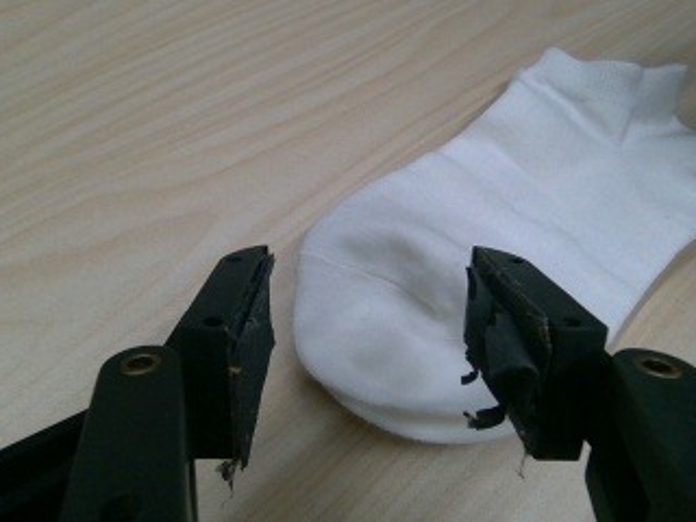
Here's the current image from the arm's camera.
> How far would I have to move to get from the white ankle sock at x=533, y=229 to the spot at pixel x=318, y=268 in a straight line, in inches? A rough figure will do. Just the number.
3
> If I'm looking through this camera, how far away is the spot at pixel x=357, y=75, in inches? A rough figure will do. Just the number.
8
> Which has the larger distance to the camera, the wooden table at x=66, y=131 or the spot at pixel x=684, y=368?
wooden table at x=66, y=131
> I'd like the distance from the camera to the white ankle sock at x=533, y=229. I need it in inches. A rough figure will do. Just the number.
6
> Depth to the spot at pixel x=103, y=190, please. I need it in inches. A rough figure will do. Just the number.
6
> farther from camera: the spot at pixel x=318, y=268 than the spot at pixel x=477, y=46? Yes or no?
No
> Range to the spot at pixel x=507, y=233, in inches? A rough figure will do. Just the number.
6
